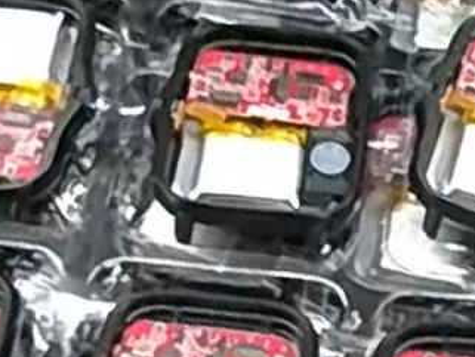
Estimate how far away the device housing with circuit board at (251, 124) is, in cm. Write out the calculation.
Endpoints: (263, 28), (263, 241)
Physical size ≈ 4.0 cm
Size in pixels = 241 - 28 = 213 px
Focal length ≈ 1060 px
Depth = focal length * physical size / size in pixels = 1060 * 4.0 / 213 = 19.9 cm
